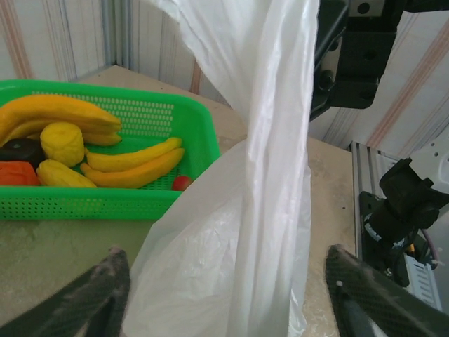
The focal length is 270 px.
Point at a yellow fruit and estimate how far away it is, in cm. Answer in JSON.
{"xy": [62, 140], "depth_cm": 42.5}
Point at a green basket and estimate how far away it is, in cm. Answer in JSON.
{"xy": [85, 203], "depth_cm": 35.5}
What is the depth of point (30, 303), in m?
0.310
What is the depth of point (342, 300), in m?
0.084
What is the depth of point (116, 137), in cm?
51.1
